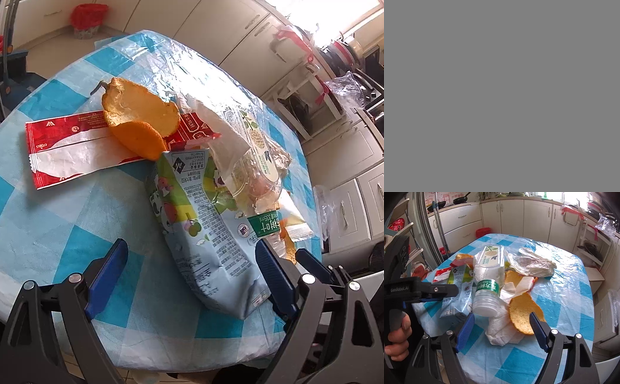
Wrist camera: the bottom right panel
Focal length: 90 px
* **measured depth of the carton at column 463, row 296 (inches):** 5
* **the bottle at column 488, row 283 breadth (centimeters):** 5
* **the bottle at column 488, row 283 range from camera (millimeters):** 136
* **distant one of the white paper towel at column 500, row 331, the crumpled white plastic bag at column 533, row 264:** crumpled white plastic bag
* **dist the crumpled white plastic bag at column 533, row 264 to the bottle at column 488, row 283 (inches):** 5
